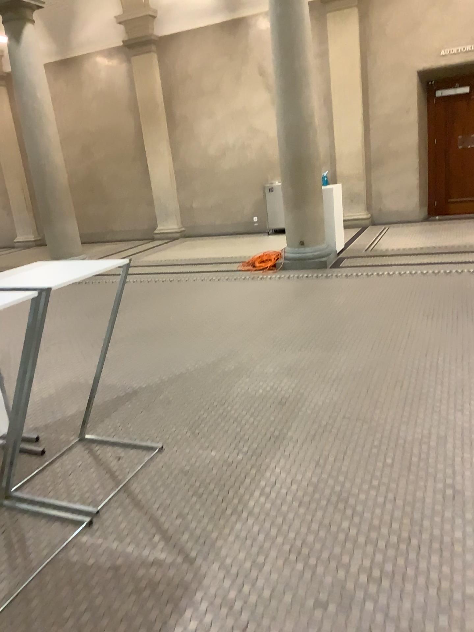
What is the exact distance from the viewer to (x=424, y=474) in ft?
8.05

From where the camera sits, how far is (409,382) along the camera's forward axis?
3406mm

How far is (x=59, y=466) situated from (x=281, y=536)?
1363 millimetres

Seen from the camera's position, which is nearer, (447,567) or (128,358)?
(447,567)

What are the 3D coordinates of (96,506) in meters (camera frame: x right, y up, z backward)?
(-0.66, -0.93, -2.48)

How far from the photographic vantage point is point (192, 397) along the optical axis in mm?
3543

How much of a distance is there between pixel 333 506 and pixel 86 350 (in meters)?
3.01

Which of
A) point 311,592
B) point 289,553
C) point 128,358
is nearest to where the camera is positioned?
point 311,592

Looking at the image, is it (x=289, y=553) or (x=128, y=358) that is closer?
(x=289, y=553)

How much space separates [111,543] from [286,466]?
0.91 m

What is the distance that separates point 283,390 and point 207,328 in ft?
5.03

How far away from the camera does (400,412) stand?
9.99ft

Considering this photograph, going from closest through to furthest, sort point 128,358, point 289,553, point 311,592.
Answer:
point 311,592
point 289,553
point 128,358

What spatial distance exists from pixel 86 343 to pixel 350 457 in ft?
9.87

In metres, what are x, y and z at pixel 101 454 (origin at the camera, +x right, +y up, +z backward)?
(-0.75, -0.81, -2.93)

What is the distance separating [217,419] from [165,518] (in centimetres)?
92

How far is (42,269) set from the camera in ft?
8.00

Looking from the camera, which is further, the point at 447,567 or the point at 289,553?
the point at 289,553

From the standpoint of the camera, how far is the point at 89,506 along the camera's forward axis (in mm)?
2480

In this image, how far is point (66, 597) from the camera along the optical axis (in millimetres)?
1956

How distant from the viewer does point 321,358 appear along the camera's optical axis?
397 cm

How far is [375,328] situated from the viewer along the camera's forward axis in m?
4.50

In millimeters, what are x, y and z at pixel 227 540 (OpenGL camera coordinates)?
(-36, -952, -2158)
